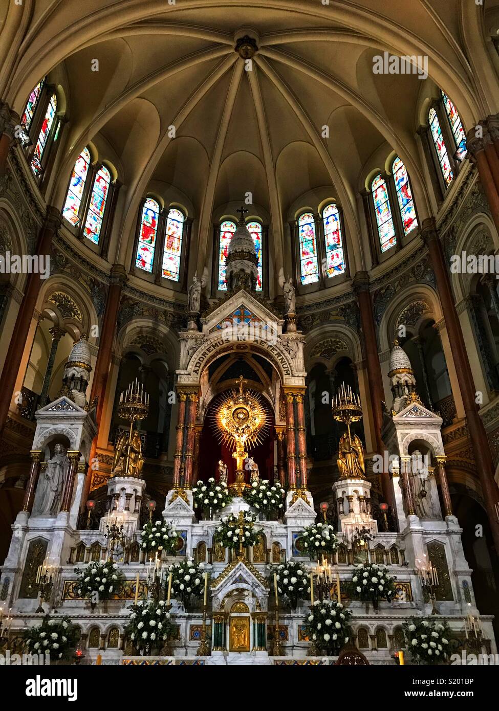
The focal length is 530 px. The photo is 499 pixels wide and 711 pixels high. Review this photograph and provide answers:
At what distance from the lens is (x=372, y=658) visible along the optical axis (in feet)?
35.2

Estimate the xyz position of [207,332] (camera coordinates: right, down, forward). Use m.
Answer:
(-1.46, -0.81, 18.33)

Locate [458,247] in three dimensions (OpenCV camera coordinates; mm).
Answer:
(6946, -3584, 17578)

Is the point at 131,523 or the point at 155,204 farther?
the point at 155,204

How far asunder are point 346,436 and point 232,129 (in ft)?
52.1

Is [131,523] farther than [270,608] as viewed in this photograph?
Yes

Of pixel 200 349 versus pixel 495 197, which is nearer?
pixel 495 197

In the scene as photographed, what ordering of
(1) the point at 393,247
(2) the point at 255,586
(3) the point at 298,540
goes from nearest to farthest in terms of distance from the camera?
1. (2) the point at 255,586
2. (3) the point at 298,540
3. (1) the point at 393,247

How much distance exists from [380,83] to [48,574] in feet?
67.9

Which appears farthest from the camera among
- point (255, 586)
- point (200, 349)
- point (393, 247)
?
point (393, 247)

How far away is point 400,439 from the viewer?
584 inches

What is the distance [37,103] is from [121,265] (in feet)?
21.0

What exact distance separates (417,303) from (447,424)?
5.05m

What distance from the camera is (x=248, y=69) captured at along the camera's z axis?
21.8 metres

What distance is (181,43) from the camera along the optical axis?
2066 centimetres

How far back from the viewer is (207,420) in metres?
18.4

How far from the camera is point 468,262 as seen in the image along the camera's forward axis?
17141 millimetres

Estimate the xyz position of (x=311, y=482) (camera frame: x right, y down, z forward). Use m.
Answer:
(2.35, 4.79, 19.89)

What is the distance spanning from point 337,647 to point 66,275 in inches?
600

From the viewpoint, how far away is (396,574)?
12.3 m

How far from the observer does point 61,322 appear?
20016 millimetres

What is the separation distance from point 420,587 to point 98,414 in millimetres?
11712

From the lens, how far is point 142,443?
19.8m
